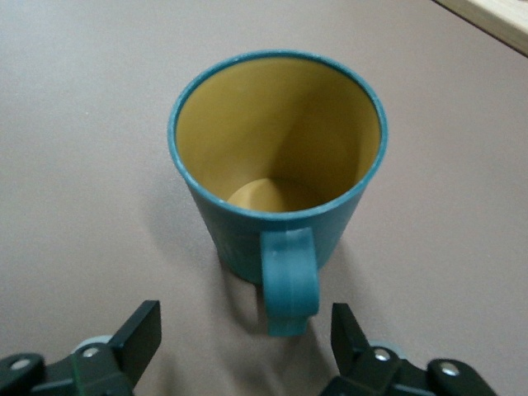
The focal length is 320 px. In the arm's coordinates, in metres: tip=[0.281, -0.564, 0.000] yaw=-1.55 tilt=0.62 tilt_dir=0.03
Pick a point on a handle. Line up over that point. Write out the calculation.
Handle: pixel (290, 280)
Going straight down, the gripper lands at: (247, 325)
Offset right in the picture ≈ 0.019 m
Offset up in the picture ≈ -0.001 m
Picture right, in the arm's axes = (cos(yaw), sin(yaw)) = (cos(-1.55), sin(-1.55)) = (0.021, -1.000)
Picture up, in the arm's axes = (-sin(yaw), cos(yaw)) = (1.000, 0.021)
Move = offset right × picture right + offset up × picture up = 0.019 × (0.021, -1.000) + (-0.001) × (1.000, 0.021) = (-0.001, -0.019) m
New position = tip + move = (0.281, -0.564) + (-0.001, -0.019) = (0.280, -0.583) m
Distance to move = √((-0.001)² + (-0.019)²) = 0.019 m
Lined up before the move (within 0.02 m)? 0.019 < 0.02, so yes
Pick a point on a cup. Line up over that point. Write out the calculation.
Cup: pixel (277, 131)
Going straight down, the gripper lands at: (247, 325)
Offset right in the picture ≈ 0.018 m
Offset up in the picture ≈ 0.093 m
Picture right, in the arm's axes = (cos(yaw), sin(yaw)) = (cos(-1.55), sin(-1.55)) = (0.021, -1.000)
Picture up, in the arm's axes = (-sin(yaw), cos(yaw)) = (1.000, 0.021)
Move = offset right × picture right + offset up × picture up = 0.018 × (0.021, -1.000) + 0.093 × (1.000, 0.021) = (0.093, -0.016) m
New position = tip + move = (0.281, -0.564) + (0.093, -0.016) = (0.374, -0.580) m
Distance to move = √(0.093² + (-0.016)²) = 0.094 m
Lined up before the move (within 0.02 m)? 0.094 ≥ 0.02, so no
